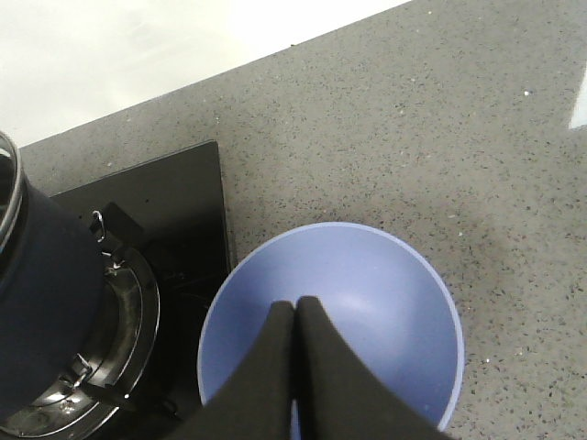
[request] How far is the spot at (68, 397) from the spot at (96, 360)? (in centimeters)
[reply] ~3.8 centimeters.
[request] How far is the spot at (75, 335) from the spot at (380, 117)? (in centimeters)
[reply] ~30.6 centimeters.
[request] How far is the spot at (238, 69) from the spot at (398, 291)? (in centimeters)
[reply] ~33.8 centimeters.
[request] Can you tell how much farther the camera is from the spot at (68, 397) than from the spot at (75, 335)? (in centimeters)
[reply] ~5.6 centimeters.
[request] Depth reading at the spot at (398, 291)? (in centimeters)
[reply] ~29.6 centimeters.
